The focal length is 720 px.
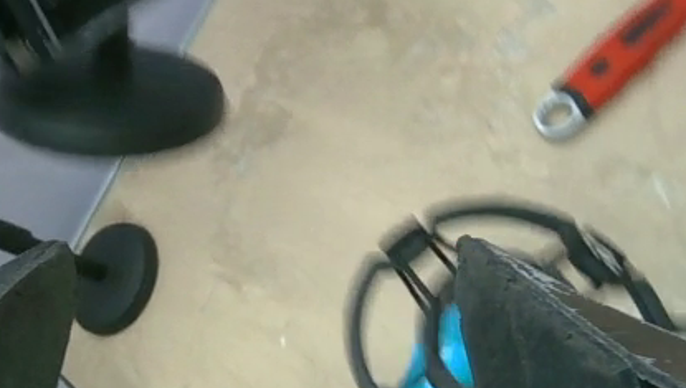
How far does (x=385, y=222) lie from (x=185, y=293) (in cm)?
19.9

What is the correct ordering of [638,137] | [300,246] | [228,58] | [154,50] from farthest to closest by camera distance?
[228,58] → [300,246] → [638,137] → [154,50]

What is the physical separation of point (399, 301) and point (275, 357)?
11.0 centimetres

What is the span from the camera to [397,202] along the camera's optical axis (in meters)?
0.549

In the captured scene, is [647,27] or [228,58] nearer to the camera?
[647,27]

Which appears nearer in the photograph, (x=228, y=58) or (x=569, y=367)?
(x=569, y=367)

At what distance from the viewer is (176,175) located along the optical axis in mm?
690

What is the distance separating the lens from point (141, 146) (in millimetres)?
300

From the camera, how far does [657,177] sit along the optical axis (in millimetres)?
460

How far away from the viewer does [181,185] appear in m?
0.680

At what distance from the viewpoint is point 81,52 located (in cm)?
29.2

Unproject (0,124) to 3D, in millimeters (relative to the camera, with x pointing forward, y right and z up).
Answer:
(289, -145, 29)

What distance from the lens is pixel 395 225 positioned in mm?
541

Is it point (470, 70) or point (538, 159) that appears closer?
point (538, 159)

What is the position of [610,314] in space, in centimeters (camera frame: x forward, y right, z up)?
(10.4, 3.7, -1.7)

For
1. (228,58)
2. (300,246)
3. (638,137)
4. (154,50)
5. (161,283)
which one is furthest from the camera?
(228,58)

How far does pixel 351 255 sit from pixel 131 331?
0.232 metres

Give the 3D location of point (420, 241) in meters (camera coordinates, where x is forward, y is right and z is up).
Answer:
(0.262, 0.027, -0.017)

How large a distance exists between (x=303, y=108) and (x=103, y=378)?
30.6 cm

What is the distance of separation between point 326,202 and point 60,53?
32.5 centimetres

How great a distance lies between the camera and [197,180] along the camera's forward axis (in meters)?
0.672

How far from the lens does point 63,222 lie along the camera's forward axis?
0.775 m

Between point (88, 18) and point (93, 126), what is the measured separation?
45 millimetres
